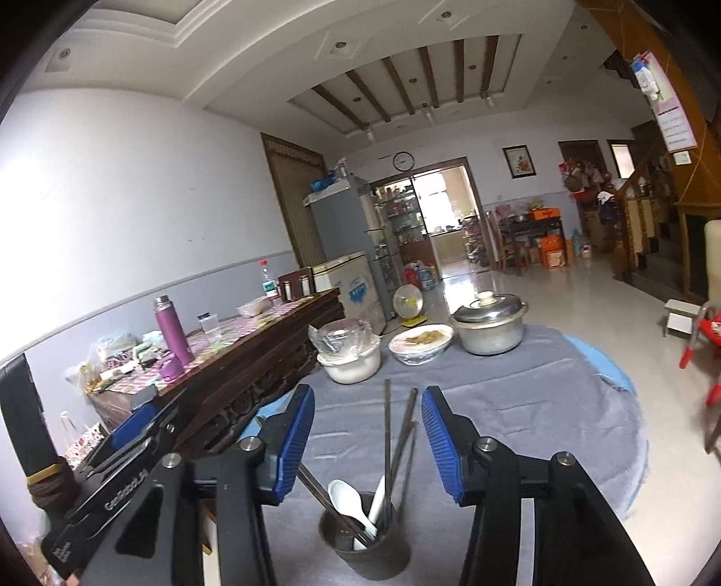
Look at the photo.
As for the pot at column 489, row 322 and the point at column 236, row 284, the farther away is the point at column 236, row 284.
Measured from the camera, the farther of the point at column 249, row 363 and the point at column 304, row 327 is the point at column 304, row 327.
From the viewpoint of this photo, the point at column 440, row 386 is 59 cm away.
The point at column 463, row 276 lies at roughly 443 cm from the camera.
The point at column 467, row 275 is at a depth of 441 cm.
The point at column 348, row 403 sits 65 cm from the camera.
